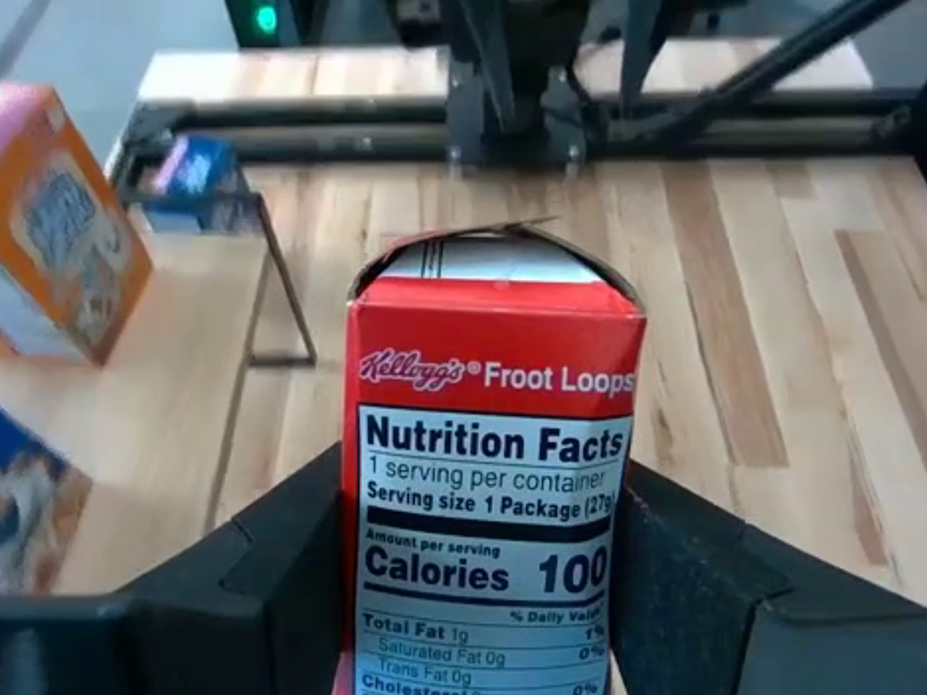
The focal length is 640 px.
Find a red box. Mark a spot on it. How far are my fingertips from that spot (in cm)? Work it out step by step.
Where the fingertips would meet: pixel (476, 472), depth ≈ 11.0 cm
Red box: pixel (495, 318), depth ≈ 7.8 cm
Forward = object depth - fingertip depth = 7.8 - 11.0 = -3.2 cm
Right of the fingertips ≈ -0.1 cm
Down from the fingertips ≈ -2.4 cm
Total distance = sqrt(forward^2 + right^2 + down^2) = sqrt((-3.2)^2 + (-0.1)^2 + (-2.4)^2) = 4.0 cm
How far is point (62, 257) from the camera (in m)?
0.29
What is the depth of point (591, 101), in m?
0.60
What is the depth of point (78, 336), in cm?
31.2
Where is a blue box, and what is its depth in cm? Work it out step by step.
Position in the image: (200, 174)
Opposite edges: (155, 183), (246, 183)
Size in the image = 246 - 155 = 91 px
Real size ≈ 6.7 cm
Distance = focal length * real size / size in the image = 640 * 6.7 / 91 = 47.1 cm
